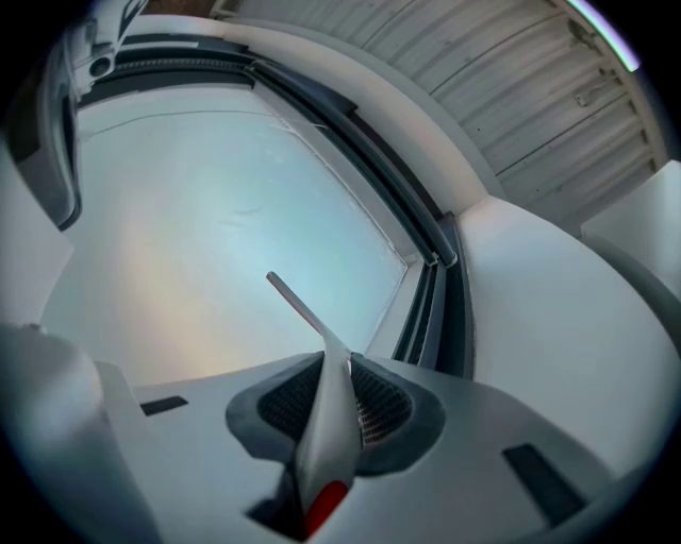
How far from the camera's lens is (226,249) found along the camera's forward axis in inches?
5.80

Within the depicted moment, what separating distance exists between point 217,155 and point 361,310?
0.335 m

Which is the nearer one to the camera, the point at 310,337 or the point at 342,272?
the point at 310,337

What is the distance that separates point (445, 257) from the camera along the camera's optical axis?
30.3 centimetres

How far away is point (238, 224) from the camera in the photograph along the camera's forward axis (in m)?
0.171

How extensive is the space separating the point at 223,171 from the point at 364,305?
0.965 feet

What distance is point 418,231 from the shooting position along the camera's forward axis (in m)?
0.299

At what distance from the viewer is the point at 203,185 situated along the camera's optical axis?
0.158 m

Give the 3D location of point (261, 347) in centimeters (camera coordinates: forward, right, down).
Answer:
(13.9, -7.4, 6.9)

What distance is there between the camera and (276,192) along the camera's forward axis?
8.80 inches

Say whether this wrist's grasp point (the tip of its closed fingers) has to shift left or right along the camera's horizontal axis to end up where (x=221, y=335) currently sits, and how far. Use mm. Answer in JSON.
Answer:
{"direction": "left", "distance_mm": 102}

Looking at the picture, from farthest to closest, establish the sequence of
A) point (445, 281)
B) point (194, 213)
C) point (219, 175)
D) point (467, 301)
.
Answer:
point (445, 281) → point (467, 301) → point (219, 175) → point (194, 213)

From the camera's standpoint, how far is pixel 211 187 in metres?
0.163

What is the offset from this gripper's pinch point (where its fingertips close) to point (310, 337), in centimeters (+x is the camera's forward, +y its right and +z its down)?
(5.6, -2.3, 1.2)

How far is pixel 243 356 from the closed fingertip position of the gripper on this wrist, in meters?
0.089

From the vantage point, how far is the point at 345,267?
25.1cm

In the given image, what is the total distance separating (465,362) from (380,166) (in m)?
0.355

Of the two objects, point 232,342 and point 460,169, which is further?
point 460,169

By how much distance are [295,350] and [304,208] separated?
0.208 meters

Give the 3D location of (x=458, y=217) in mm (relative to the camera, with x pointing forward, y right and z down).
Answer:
(738, 658, -326)

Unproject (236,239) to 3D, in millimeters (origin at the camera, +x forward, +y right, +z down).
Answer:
(161, -115, -41)

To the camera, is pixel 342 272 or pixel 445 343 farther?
pixel 342 272

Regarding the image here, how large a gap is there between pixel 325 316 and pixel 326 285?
0.042 metres

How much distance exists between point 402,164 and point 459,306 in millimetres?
929

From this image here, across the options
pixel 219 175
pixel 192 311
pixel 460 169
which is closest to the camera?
pixel 192 311

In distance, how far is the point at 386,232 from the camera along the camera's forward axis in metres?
0.363

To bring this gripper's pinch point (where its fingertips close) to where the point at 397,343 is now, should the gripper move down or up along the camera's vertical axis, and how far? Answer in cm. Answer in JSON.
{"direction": "down", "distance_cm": 3.0}
